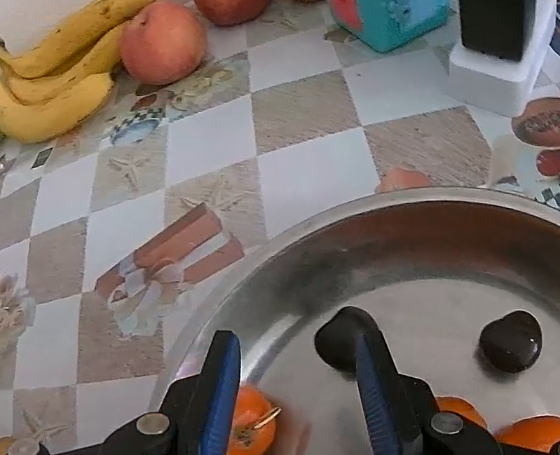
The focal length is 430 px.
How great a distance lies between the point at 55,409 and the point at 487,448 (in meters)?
0.250

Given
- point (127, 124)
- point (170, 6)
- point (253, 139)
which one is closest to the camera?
point (253, 139)

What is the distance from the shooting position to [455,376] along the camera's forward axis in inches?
6.57

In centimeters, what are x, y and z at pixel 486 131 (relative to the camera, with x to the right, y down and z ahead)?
(11.8, -5.5, 22.2)

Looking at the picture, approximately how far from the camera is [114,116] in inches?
13.52

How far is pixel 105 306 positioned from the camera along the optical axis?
0.248 meters

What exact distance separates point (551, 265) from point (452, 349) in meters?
0.058

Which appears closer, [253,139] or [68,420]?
[68,420]

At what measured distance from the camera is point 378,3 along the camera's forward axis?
24.2 centimetres

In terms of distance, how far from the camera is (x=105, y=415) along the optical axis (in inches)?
8.34

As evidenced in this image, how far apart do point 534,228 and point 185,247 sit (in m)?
0.185

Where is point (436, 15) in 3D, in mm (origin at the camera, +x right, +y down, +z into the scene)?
(110, -151, 263)

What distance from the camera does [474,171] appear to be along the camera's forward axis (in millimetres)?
211

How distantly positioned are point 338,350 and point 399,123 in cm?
14.0

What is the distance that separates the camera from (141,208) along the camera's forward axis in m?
0.276

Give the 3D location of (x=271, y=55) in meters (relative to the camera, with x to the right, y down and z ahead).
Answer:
(-0.007, -0.133, 0.314)

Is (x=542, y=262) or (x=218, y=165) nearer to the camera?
(x=542, y=262)

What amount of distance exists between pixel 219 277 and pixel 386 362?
0.146 meters

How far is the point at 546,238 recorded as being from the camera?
157mm

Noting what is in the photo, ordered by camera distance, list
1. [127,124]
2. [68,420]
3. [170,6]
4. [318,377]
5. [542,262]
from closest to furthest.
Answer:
[542,262]
[318,377]
[68,420]
[170,6]
[127,124]

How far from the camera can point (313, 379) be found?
0.186 metres

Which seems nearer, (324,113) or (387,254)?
(387,254)

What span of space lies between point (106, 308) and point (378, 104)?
0.210 metres
